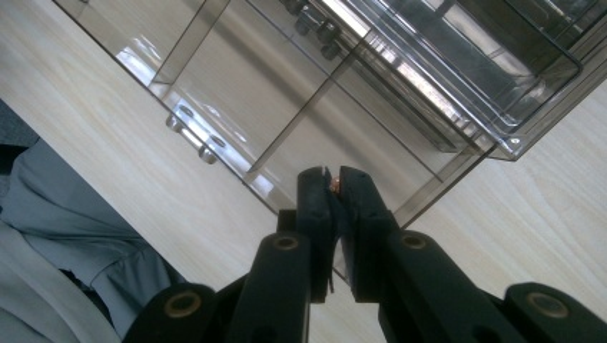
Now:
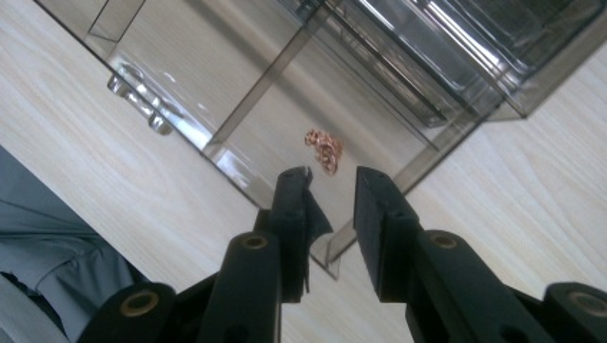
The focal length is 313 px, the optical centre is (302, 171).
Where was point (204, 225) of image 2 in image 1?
[236, 234]
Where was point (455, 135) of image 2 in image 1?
[457, 169]
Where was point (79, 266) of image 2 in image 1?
[124, 266]
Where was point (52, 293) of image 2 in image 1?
[103, 289]
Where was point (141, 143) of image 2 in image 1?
[183, 161]
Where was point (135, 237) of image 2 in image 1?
[176, 244]
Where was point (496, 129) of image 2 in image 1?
hidden
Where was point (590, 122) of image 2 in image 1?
[595, 147]
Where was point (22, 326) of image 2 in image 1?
[79, 317]
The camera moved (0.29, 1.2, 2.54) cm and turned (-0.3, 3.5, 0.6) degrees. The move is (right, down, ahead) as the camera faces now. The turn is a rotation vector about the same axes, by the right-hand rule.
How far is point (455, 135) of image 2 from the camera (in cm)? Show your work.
Match in image 1: (457, 169)
Lens distortion: small
Without the rotation = (457, 169) rotated by (0.3, -3.5, -0.6) degrees = (434, 166)
Shift in y = 166 − 135 = 31 px
Pixels from centre = 166 − 171 = -5 px
Depth = (focal length × move down − pixels from centre × move ahead) ÷ shift = (313 × 1.2 − (-5) × 2.54) ÷ 31 = (375.6 − (-12.7)) ÷ 31 = 388.3 ÷ 31 = 12.5 cm
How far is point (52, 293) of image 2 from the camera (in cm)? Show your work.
Match in image 1: (103, 289)
Lens distortion: small
Without the rotation = (103, 289) rotated by (0.3, -3.5, -0.6) degrees = (77, 294)
Shift in x = 77 − 52 = 25 px
Pixels from centre = 77 − 302 = -225 px
Depth = (focal length × move right − pixels from centre × move ahead) ÷ shift = (313 × 0.29 − (-225) × 2.54) ÷ 25 = (90.77 − (-571.5)) ÷ 25 = 662.27 ÷ 25 = 26.5 cm
